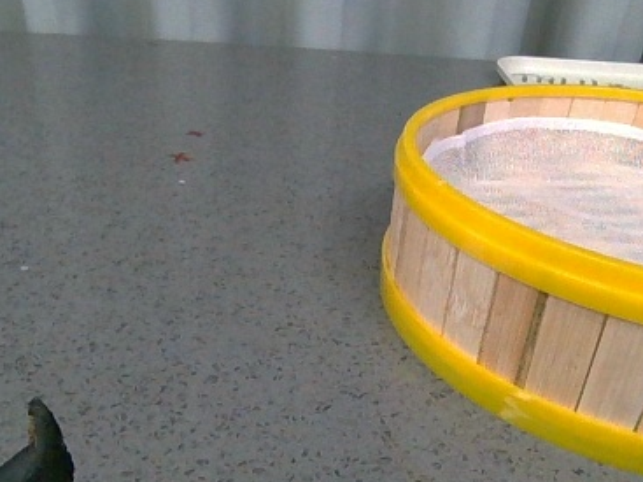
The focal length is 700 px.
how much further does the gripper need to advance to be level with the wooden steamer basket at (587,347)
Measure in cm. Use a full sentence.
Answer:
The approach depth from the fingertips to the wooden steamer basket at (587,347) is about 9.7 centimetres.
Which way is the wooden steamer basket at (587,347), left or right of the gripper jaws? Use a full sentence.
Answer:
The side of the gripper that the wooden steamer basket at (587,347) is on is the right.
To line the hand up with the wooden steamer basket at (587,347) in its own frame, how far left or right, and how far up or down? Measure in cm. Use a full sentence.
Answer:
To line the gripper up with the wooden steamer basket at (587,347) in its own frame, it should move 7.9 centimetres to the right and 4.4 centimetres down.
